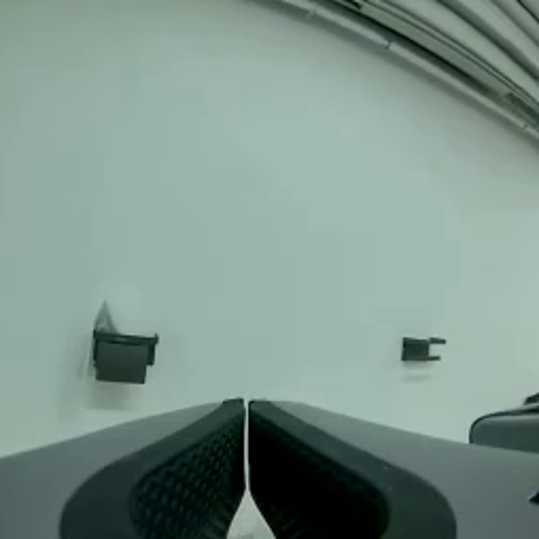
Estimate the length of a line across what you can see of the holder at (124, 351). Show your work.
Actual span ~ 16.6 cm
Edges: (93, 353), (154, 362)
Apparent span = sqrt((154 - 93)**2 + (362 - 353)**2) = 62 px
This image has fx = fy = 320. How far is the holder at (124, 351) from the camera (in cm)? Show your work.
Distance = focal length * actual span / apparent span = 320 * 16.6 / 62 = 85.7 cm
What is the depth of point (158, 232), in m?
0.988
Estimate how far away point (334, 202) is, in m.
1.233
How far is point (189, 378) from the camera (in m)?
0.950
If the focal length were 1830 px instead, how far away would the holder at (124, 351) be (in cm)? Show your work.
Distance = focal length * actual span / apparent span = 1830 * 16.6 / 62 = 490.0 cm
